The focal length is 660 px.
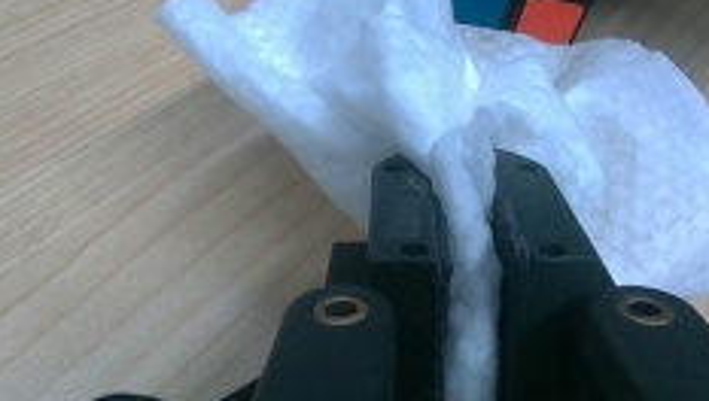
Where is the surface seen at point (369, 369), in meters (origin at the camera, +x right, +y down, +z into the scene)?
(0.002, 0.016, 0.062)

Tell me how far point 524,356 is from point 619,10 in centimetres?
14.1

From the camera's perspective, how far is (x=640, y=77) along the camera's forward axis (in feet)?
0.421

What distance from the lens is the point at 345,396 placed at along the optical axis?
59 mm

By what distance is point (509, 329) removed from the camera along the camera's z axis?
7.9 centimetres

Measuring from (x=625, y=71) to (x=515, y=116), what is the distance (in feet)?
0.146

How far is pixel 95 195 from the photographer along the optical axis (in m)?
0.136

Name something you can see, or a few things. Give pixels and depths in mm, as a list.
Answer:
- crumpled white tissue (509, 123): 102 mm

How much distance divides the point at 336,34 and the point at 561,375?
0.058 m

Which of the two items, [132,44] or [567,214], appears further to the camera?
[132,44]

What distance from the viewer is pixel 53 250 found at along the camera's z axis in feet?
0.420

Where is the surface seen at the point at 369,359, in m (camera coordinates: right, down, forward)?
(0.002, 0.015, 0.064)

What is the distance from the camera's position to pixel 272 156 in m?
0.145

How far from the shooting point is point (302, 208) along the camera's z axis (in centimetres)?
13.8

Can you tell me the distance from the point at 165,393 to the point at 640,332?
0.081 m

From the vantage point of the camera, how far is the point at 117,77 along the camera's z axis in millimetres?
153

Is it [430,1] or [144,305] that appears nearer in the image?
[430,1]

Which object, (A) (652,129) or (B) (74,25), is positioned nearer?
(A) (652,129)
